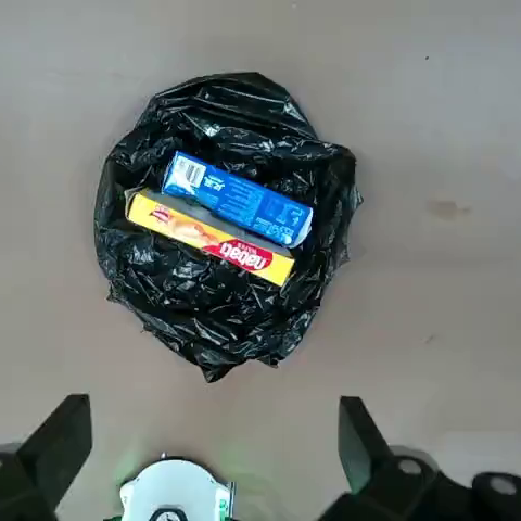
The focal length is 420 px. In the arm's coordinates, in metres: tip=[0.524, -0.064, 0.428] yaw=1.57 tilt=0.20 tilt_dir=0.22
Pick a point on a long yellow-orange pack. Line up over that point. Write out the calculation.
Long yellow-orange pack: at (211, 240)
Where the gripper would land: (223, 210)
Error right in the image ≈ -0.015 m
Error up in the image ≈ -0.027 m
Image right, in the arm's axes = (cos(yaw), sin(yaw)) = (cos(1.57), sin(1.57)) = (0.001, 1.000)
Image up, in the arm's axes = (-sin(yaw), cos(yaw)) = (-1.000, 0.001)
Move = error right · image right + error up · image up = -0.015 · (0.001, 1.000) + (-0.027) · (-1.000, 0.001) = (0.027, -0.015) m
Goal = tip + move = (0.524, -0.064) + (0.027, -0.015) = (0.551, -0.079) m
Distance to move = √(0.027² + (-0.015)²) = 0.031 m
Lined up before moving (within 0.02 m)? 0.031 ≥ 0.02, so no
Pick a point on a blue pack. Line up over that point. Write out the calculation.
Blue pack: at (236, 199)
Where the gripper would land: (223, 210)
Error right in the image ≈ 0.015 m
Error up in the image ≈ 0.014 m
Image right, in the arm's axes = (cos(yaw), sin(yaw)) = (cos(1.57), sin(1.57)) = (0.001, 1.000)
Image up, in the arm's axes = (-sin(yaw), cos(yaw)) = (-1.000, 0.001)
Move = error right · image right + error up · image up = 0.015 · (0.001, 1.000) + 0.014 · (-1.000, 0.001) = (-0.014, 0.015) m
Goal = tip + move = (0.524, -0.064) + (-0.014, 0.015) = (0.510, -0.049) m
Distance to move = √((-0.014)² + 0.015²) = 0.021 m
Lined up before moving (within 0.02 m)? 0.021 ≥ 0.02, so no
